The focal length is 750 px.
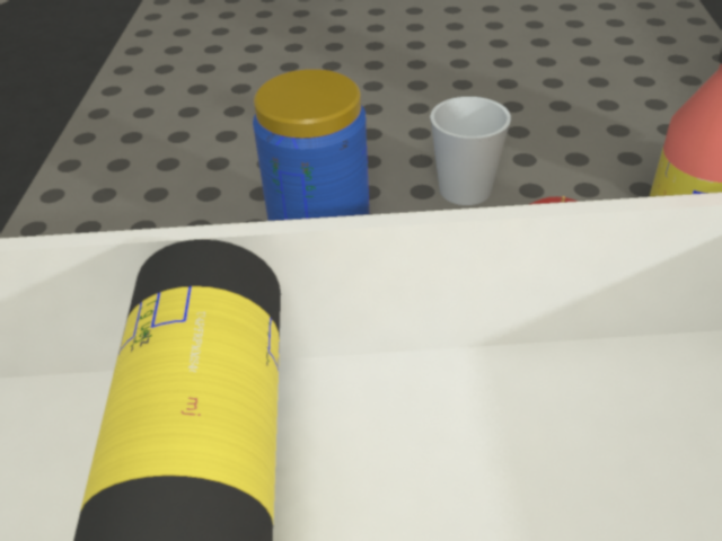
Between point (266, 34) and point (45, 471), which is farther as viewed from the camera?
point (266, 34)

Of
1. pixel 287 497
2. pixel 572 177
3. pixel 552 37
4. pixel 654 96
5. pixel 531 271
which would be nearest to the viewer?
pixel 287 497

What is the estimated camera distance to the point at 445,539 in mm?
434

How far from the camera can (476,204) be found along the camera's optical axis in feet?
2.204

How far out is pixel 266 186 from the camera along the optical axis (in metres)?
0.564

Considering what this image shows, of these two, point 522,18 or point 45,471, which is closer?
point 45,471

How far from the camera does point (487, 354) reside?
53.7cm

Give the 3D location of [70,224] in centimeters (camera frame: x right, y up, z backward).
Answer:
(-26.1, 4.1, -67.3)

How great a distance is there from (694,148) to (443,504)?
275 mm

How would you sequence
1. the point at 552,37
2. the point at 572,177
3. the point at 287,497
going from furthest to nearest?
the point at 552,37 → the point at 572,177 → the point at 287,497

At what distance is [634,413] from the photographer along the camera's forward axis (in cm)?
49.5

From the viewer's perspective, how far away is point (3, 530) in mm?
449

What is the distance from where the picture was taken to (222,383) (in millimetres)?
360

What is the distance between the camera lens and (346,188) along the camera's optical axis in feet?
1.815

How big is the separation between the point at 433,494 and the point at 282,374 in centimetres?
13.9

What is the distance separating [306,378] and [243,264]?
131 mm

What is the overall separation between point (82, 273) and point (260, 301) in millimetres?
134

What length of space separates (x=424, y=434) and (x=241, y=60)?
57.4cm

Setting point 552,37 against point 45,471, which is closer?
point 45,471

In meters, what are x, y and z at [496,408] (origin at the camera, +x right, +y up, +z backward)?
(0.091, -0.093, -0.502)

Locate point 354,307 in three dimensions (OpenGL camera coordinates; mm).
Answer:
(-4, -25, -509)

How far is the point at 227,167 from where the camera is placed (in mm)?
730

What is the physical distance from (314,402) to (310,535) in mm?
97
